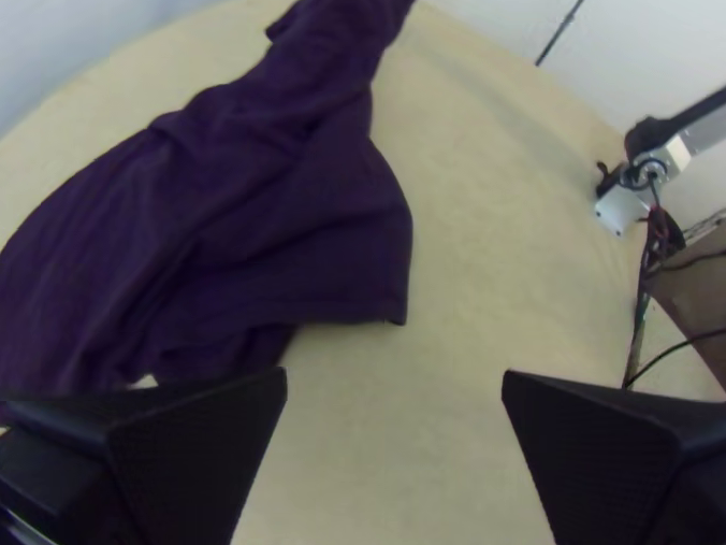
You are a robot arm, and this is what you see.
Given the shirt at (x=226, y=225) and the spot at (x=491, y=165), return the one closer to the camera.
The shirt at (x=226, y=225) is nearer.
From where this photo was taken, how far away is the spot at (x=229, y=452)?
Around 2.9 inches.
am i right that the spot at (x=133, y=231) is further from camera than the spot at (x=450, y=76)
Nope.
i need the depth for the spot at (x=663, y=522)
I'd estimate 1.3 inches.
